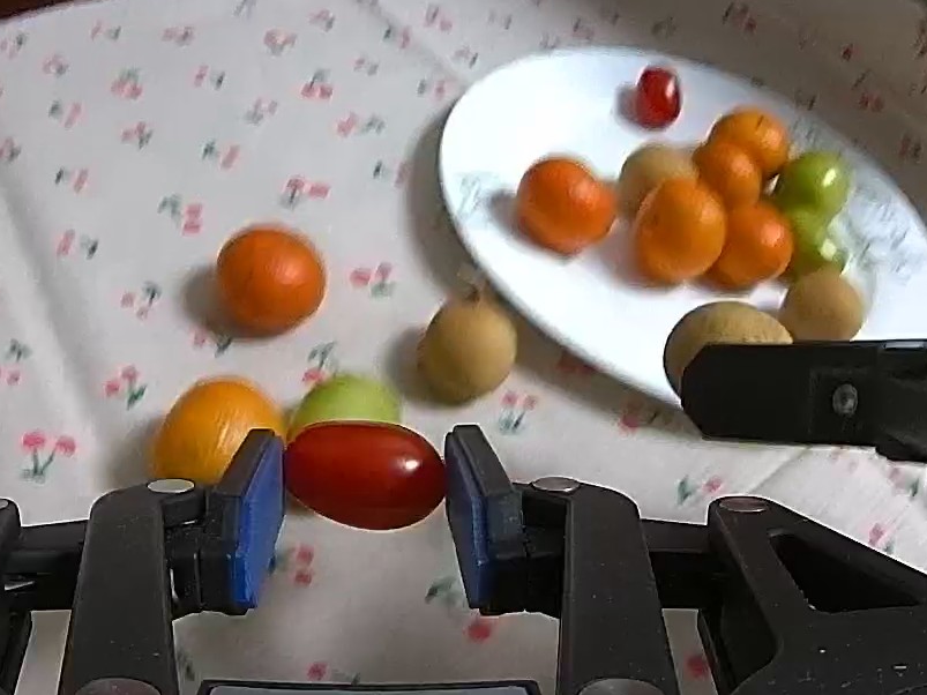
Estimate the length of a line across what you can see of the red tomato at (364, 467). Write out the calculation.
True size ≈ 1.8 cm
Edge pixels: (364, 423), (364, 528)
Apparent size = 528 − 423 = 105 px
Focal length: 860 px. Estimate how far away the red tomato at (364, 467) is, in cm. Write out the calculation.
Depth = focal length × true size / apparent size = 860 × 1.8 / 105 = 14.7 cm
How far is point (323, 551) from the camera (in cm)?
20.4
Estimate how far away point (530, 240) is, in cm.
28.3
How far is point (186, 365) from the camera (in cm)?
24.1
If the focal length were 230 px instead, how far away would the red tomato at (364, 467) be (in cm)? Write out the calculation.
Depth = focal length × true size / apparent size = 230 × 1.8 / 105 = 3.9 cm
